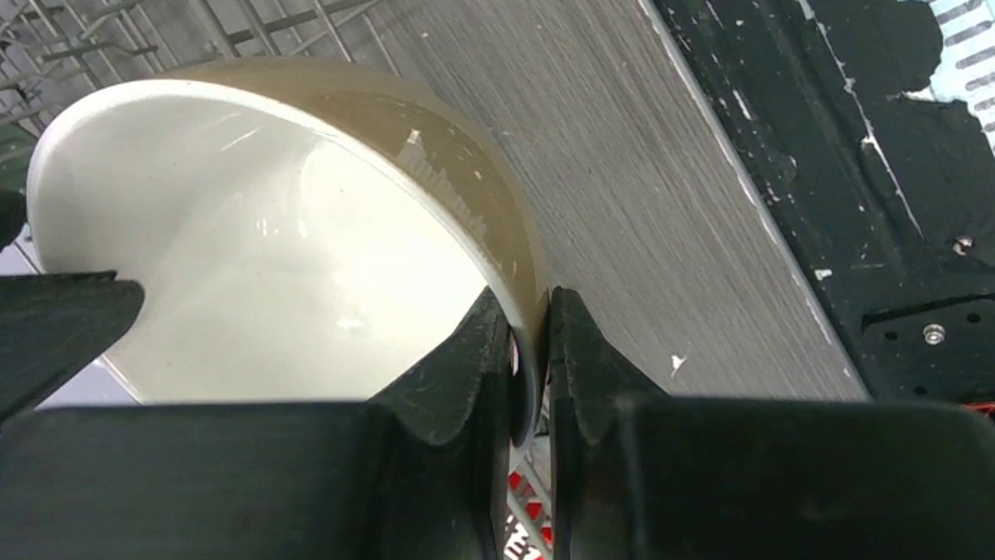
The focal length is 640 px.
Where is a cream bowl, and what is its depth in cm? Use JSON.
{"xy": [280, 242], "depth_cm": 17.7}
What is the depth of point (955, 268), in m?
0.325
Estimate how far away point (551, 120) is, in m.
0.387
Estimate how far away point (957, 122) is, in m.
0.294
